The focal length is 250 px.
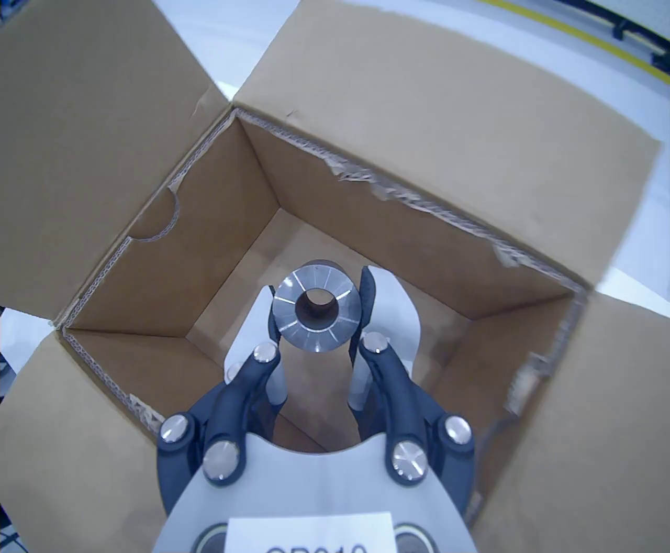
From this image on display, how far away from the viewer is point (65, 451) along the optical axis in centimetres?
15.0

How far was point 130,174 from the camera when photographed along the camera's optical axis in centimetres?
18.0

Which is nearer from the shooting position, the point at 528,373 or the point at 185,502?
the point at 185,502

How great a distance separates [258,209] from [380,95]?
0.632 ft

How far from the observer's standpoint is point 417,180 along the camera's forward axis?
16.8 centimetres

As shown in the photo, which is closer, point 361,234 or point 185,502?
point 185,502

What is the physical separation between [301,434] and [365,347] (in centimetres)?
24.6

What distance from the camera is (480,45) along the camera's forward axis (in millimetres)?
167

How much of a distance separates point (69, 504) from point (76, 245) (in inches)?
6.66

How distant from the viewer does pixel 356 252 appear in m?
0.327

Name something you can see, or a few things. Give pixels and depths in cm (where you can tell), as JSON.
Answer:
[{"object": "brown box floor", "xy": [292, 247], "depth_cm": 33.8}, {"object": "short metal cylinder", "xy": [316, 311]}]

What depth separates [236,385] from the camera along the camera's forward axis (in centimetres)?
7.8

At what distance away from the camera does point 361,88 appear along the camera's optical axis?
184 millimetres

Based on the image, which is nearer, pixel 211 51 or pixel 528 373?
pixel 528 373

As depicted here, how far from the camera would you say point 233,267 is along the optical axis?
0.337 m

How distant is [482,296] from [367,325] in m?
0.187

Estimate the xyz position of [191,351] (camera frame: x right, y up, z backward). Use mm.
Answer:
(-156, -87, -297)

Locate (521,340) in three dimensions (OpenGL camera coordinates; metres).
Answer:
(0.147, -0.047, -0.181)
